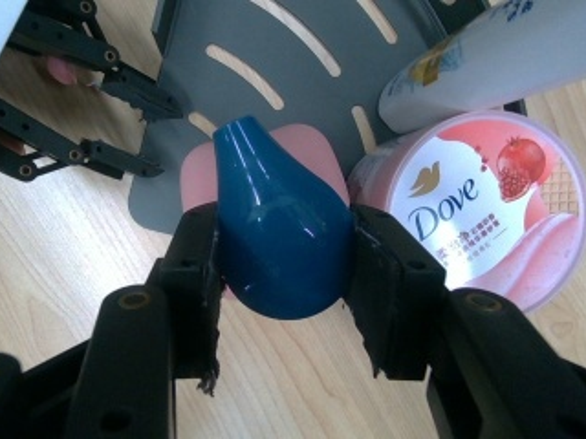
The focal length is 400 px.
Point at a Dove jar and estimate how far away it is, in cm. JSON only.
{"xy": [475, 178], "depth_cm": 17.5}
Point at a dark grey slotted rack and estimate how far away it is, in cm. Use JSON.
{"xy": [195, 22], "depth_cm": 23.0}
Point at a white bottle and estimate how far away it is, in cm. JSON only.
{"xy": [537, 44], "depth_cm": 12.2}
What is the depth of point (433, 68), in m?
0.18
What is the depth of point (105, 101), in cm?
23.1
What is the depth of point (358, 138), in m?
0.24
